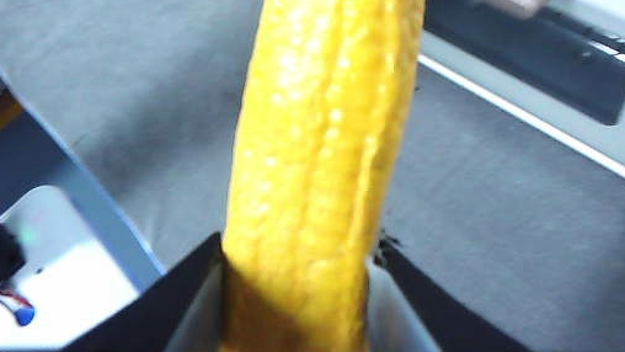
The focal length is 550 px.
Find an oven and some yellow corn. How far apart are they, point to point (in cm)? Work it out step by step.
Oven: pixel (582, 57), depth ≈ 32.5 cm
Yellow corn: pixel (331, 92), depth ≈ 10.1 cm
Gap in the image plane ≈ 16.5 cm
Depth gap = 32.5 - 10.1 = 22.4 cm
Distance = √(gap in the image plane² + depth gap²) = √(16.5² + 22.4²) = 27.8 cm
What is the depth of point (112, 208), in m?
0.506
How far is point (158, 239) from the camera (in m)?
0.474
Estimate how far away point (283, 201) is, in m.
0.104
